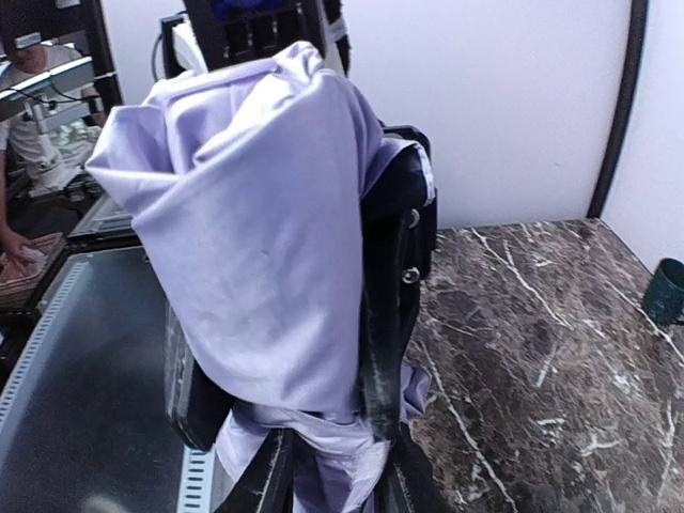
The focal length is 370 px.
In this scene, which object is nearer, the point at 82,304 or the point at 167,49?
the point at 167,49

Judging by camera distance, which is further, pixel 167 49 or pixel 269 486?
pixel 167 49

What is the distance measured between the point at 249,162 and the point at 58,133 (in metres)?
1.272

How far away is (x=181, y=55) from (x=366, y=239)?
1.270ft

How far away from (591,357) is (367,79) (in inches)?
22.06

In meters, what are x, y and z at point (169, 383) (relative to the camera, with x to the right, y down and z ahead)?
(-0.034, 0.026, 0.068)

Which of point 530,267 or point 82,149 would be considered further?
point 82,149

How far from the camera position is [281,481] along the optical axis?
0.071 meters

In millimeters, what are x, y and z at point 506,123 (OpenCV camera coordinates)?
(335, -258, 619)

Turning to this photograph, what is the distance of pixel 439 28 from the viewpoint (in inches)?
19.98

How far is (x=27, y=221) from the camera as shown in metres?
2.387

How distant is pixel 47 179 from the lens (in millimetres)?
925

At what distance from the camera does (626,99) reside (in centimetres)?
55.5

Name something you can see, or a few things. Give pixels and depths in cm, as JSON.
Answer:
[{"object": "umbrella", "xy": [258, 214], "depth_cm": 4.7}]

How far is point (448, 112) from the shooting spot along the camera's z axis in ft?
1.978

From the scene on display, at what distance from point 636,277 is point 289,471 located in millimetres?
760

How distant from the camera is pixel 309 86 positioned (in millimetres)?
47

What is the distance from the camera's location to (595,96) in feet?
1.909
